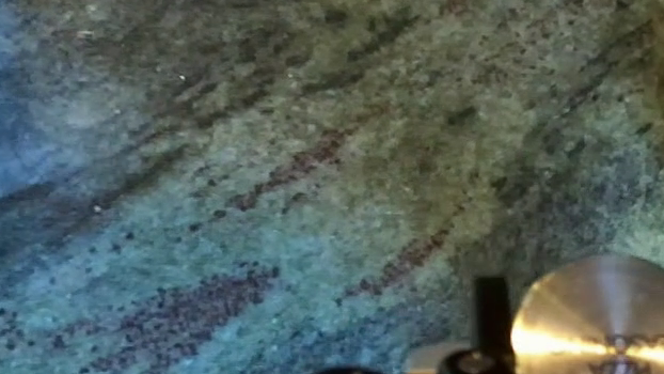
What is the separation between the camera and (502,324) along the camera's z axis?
5.42 inches

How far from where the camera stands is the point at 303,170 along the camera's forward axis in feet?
1.04

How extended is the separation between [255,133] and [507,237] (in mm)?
109

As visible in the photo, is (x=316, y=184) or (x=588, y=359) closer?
(x=588, y=359)

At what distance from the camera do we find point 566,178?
0.31 m

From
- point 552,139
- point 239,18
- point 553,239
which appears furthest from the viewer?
point 239,18

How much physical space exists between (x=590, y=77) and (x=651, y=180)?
5.6 centimetres

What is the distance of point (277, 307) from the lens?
0.941 ft

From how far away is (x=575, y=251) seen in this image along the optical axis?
0.971ft

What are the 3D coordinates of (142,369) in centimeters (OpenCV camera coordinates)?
(-6.3, 6.2, 27.6)

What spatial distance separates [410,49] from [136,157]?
0.12 meters

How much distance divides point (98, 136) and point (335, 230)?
9.9 cm

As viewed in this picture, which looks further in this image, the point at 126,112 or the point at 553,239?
the point at 126,112

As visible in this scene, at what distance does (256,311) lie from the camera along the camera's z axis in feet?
0.94

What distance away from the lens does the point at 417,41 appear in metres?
0.35

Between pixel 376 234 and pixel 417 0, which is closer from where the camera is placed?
pixel 376 234

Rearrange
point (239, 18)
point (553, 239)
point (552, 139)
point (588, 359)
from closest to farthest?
point (588, 359), point (553, 239), point (552, 139), point (239, 18)

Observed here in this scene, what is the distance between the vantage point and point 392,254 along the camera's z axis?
0.30m

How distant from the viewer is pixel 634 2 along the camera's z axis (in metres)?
0.36

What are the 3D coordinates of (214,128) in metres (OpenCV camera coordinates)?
(-0.045, -0.023, 0.326)

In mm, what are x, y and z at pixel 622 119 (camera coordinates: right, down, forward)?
(126, -30, 328)

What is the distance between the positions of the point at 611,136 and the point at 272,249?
150mm

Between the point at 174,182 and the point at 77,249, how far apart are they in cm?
4.2
